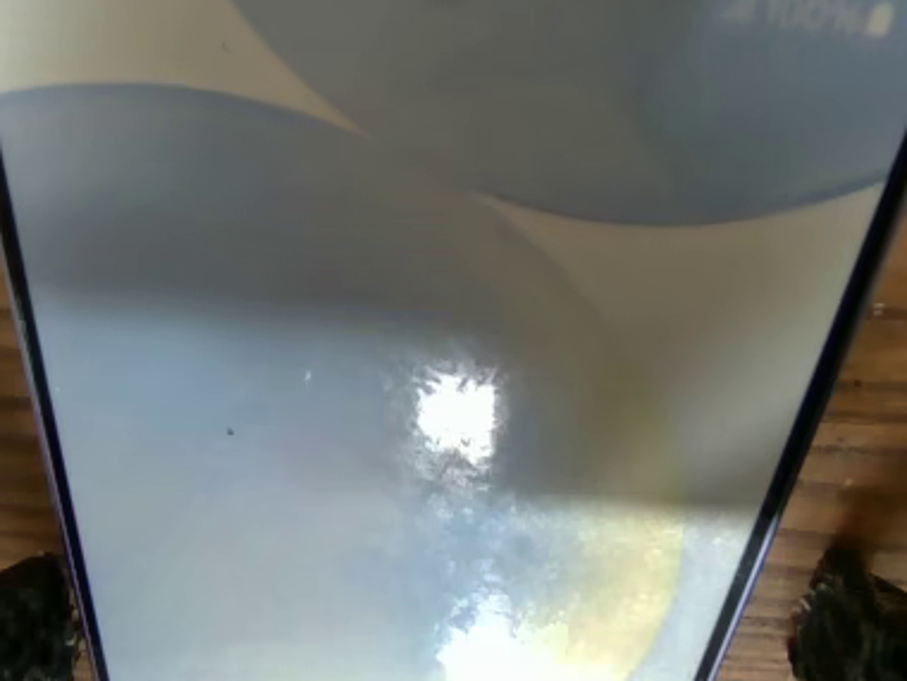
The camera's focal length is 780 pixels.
Q: How far apart are the jaw tips and the phone at x=449, y=163? Roughly is fine.
A: 6 centimetres
